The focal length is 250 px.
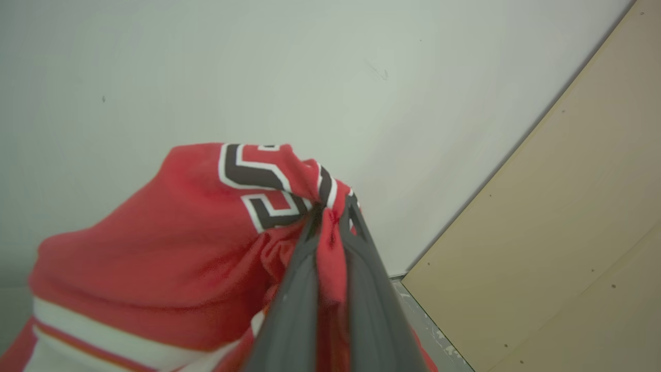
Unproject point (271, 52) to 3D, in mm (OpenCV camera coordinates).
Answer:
(-104, -256, 434)

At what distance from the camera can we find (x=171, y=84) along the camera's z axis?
37.5cm

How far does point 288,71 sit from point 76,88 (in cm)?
31.8

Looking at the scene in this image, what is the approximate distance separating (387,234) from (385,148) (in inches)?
16.45

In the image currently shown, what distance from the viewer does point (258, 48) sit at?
0.420 meters

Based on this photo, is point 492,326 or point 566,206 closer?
point 566,206

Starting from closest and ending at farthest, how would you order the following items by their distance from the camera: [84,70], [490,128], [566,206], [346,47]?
[84,70]
[346,47]
[566,206]
[490,128]

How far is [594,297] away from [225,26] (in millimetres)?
1148

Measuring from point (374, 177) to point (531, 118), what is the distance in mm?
677

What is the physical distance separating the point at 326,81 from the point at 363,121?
0.159 m

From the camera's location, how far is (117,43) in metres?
0.315

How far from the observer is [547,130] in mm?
852

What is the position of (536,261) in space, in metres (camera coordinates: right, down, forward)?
(0.701, 0.219, 0.816)

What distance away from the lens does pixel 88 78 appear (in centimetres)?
31.5

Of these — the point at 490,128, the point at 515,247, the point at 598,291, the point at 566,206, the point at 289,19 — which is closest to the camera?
the point at 289,19

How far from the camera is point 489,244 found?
95.0 cm

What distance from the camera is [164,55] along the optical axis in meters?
0.351

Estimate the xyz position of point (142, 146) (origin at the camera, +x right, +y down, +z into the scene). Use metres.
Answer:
(-0.303, -0.082, 0.393)

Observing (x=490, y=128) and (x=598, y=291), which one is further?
(x=490, y=128)

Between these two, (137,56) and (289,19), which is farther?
(289,19)

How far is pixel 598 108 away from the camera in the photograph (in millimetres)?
742

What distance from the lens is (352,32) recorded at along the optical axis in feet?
1.637

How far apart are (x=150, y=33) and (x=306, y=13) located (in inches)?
9.90
